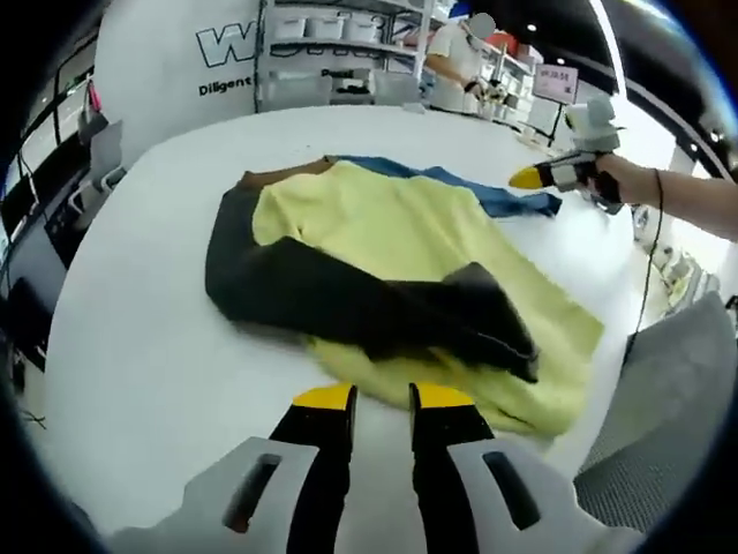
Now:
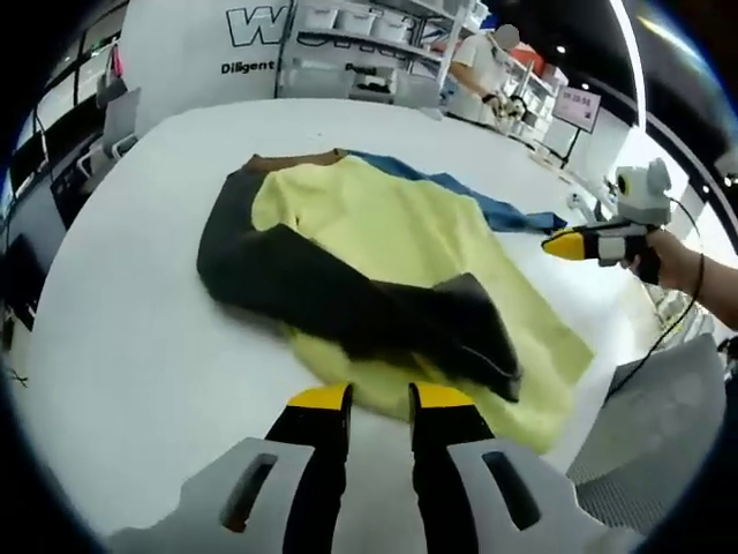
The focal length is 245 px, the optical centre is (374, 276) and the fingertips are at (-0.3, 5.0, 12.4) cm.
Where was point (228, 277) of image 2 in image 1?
[238, 295]
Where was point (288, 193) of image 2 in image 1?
[286, 206]
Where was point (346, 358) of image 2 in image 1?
[367, 359]
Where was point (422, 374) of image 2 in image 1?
[441, 366]
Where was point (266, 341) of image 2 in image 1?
[284, 352]
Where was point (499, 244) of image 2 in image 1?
[499, 230]
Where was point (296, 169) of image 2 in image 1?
[290, 181]
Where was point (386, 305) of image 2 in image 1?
[394, 305]
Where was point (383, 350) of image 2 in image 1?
[402, 347]
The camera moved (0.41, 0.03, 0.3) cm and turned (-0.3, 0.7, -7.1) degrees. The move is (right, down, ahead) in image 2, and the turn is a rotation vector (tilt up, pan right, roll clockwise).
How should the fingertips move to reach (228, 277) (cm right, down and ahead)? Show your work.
Match in image 1: (238, 295)
Lens distortion: too large to triangulate
Depth ≈ 13.9 cm
Right of the camera ≈ -9.5 cm
Down from the camera ≈ 0.0 cm
Offset = (right, down, depth) - fingertips = (-9.5, 0.0, 13.9) - (-0.3, 5.0, 12.4) = (-9.2, -5.0, 1.5) cm
If I closed now, would that point be between the fingertips? no
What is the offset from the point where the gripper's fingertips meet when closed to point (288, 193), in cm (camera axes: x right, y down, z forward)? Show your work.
Match in image 1: (286, 206)
Lens distortion: small
Corrected for the turn = (286, 206) rotated by (0.3, -0.7, 7.1) degrees = (292, 194)
Disparity in x = 292 - 288 = 4 px, too small to triangulate
Depth ≈ 23.0 cm
Right of the camera ≈ -8.8 cm
Down from the camera ≈ -8.5 cm
Offset = (right, down, depth) - fingertips = (-8.8, -8.5, 23.0) - (-0.3, 5.0, 12.4) = (-8.5, -13.5, 10.6) cm
If I closed now, would that point be between the fingertips? no
